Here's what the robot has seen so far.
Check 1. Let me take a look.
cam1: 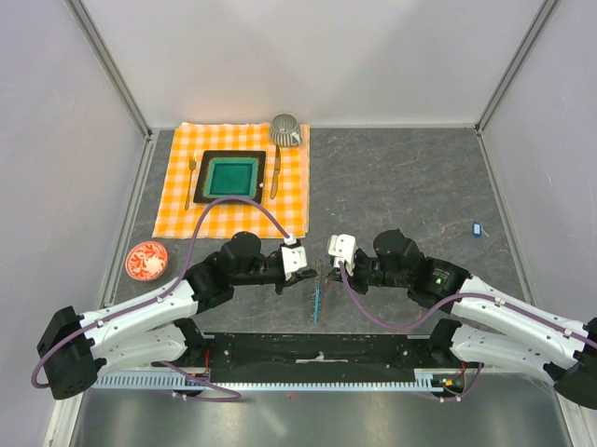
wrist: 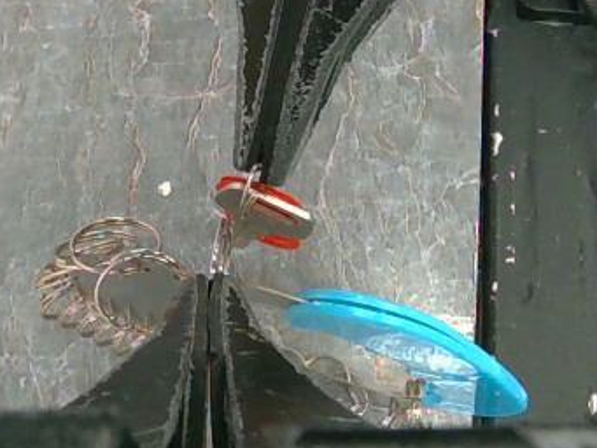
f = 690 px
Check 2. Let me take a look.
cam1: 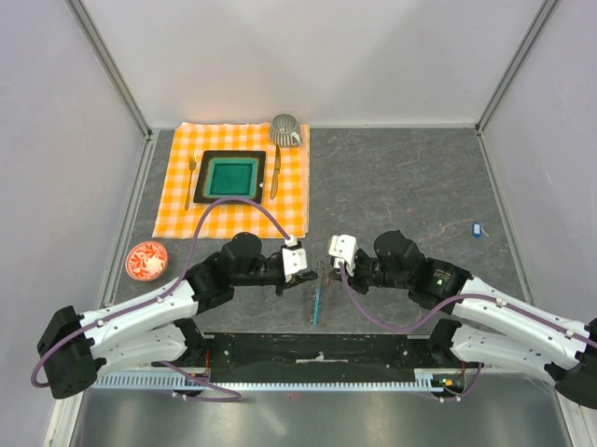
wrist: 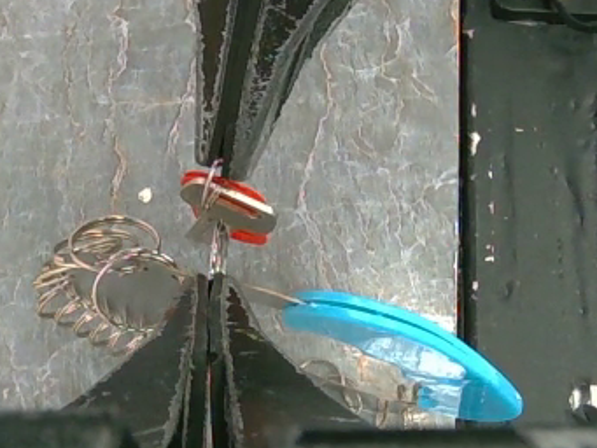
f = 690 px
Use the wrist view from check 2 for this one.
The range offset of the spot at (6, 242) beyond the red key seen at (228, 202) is 17.6 cm.
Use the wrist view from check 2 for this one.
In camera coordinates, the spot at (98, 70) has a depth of 35.6 cm.
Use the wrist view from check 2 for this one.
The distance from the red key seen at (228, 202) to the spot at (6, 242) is 21.7 cm.
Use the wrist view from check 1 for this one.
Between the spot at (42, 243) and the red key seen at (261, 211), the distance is 20.4 cm.
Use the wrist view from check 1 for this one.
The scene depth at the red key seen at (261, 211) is 15.4 cm.
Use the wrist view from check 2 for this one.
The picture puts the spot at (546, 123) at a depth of 34.8 cm.
